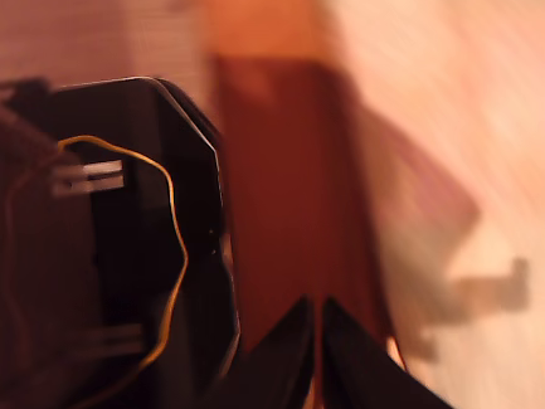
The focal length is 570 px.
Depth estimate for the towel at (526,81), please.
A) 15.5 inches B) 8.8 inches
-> B) 8.8 inches
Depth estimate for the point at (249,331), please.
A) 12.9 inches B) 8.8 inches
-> B) 8.8 inches
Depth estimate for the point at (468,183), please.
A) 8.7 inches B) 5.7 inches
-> A) 8.7 inches
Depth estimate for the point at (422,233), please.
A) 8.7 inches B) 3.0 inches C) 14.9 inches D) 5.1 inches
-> A) 8.7 inches
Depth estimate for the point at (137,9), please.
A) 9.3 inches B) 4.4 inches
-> A) 9.3 inches
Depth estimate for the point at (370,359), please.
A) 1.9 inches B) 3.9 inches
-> B) 3.9 inches
